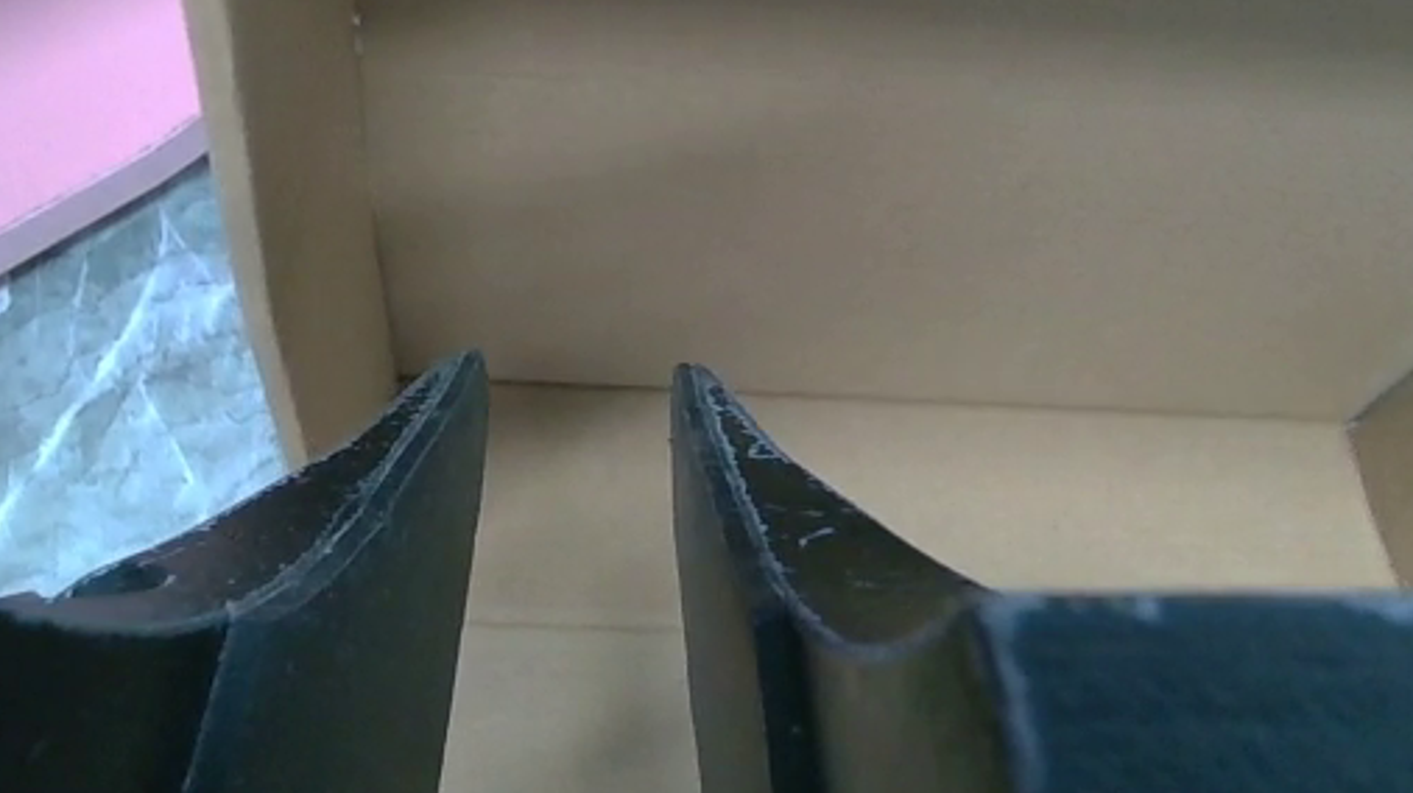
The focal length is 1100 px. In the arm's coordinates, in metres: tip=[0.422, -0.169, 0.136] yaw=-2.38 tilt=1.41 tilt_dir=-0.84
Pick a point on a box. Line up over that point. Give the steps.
Box: pixel (967, 40)
Going straight down, the gripper lands at: (487, 586)
Gap right in the picture ~ 0.062 m
Gap up in the picture ~ 0.065 m
Picture right, in the arm's axes = (cos(yaw), sin(yaw)) = (cos(-2.38), sin(-2.38)) = (-0.724, -0.690)
Picture up, in the arm's axes = (-sin(yaw), cos(yaw)) = (0.690, -0.724)
Move = gap right * picture right + gap up * picture up = 0.062 * (-0.724, -0.690) + 0.065 * (0.690, -0.724) = (0.000, -0.090) m
New position = tip + move = (0.422, -0.169) + (0.000, -0.090) = (0.422, -0.259) m
Length of the move = sqrt(0.000**2 + (-0.090)**2) = 0.090 m
Lined up before the move (within 0.02 m)? 0.090 >= 0.02, so no
